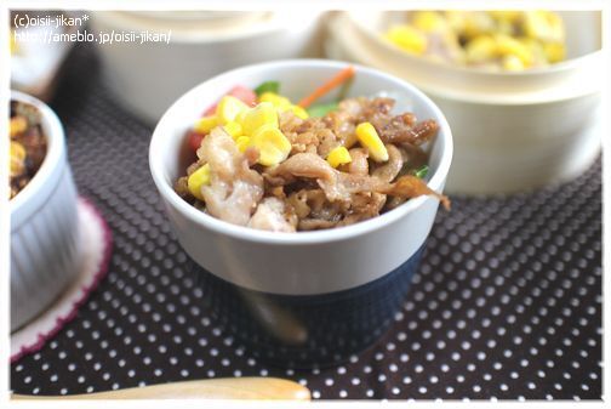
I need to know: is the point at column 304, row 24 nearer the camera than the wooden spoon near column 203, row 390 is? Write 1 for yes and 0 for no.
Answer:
0
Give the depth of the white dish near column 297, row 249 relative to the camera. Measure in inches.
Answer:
Its depth is about 10.1 in.
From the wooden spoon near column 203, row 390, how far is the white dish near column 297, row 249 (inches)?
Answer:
Best guess: 2.3 in.
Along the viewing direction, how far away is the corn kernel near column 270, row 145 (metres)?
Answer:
Maybe 0.269 m.
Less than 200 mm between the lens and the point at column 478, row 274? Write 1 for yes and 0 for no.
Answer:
0
